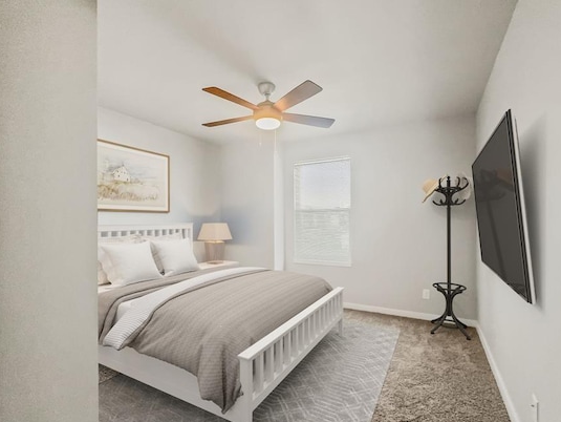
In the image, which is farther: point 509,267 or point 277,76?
point 277,76

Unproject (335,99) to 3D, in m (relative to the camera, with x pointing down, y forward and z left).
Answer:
(-1.15, 2.89, -0.57)

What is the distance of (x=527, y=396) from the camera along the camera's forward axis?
1.37 meters

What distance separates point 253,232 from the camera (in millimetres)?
4553

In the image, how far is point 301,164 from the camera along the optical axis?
4325 mm

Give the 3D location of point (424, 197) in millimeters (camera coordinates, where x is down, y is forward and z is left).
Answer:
(-156, 3334, -1777)

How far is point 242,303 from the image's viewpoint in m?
1.98

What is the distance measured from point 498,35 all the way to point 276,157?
3.01 metres

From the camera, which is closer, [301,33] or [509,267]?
[509,267]

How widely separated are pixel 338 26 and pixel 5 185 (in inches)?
74.7

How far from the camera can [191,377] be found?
1.74m

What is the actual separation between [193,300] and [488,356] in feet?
8.50

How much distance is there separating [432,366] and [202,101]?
3.35 metres

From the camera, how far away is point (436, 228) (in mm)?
3326

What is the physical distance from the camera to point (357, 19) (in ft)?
5.71

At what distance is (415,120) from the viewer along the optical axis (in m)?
3.43

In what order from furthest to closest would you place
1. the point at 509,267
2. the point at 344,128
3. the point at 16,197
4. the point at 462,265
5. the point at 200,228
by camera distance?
the point at 200,228, the point at 344,128, the point at 462,265, the point at 509,267, the point at 16,197

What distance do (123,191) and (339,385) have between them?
3129 mm

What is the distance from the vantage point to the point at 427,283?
3367 millimetres

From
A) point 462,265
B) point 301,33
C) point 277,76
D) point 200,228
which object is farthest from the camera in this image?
point 200,228

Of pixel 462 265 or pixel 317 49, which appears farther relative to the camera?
pixel 462 265

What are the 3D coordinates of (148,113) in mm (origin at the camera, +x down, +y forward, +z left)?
(-1151, 3486, 1563)

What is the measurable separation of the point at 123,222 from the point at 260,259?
6.48ft
